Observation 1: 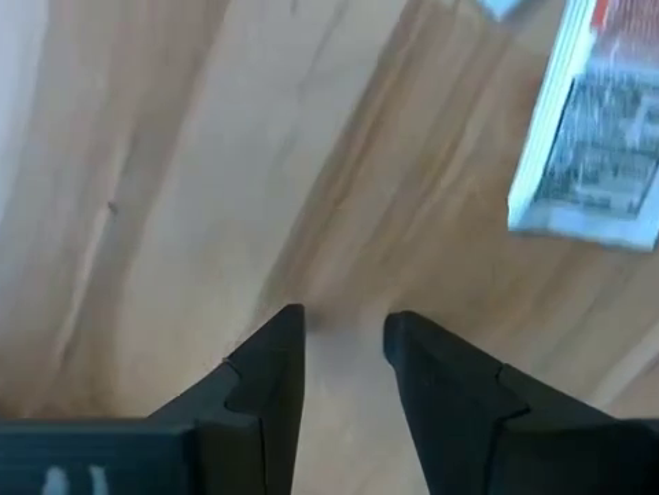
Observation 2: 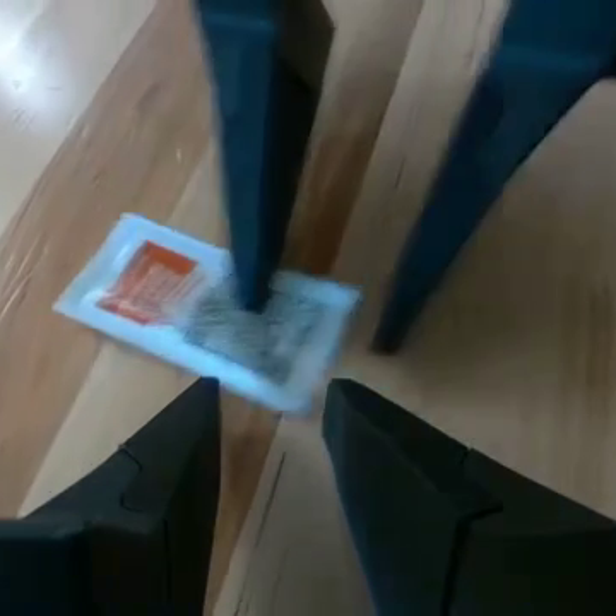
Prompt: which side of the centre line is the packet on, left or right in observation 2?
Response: left

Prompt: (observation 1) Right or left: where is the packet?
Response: right

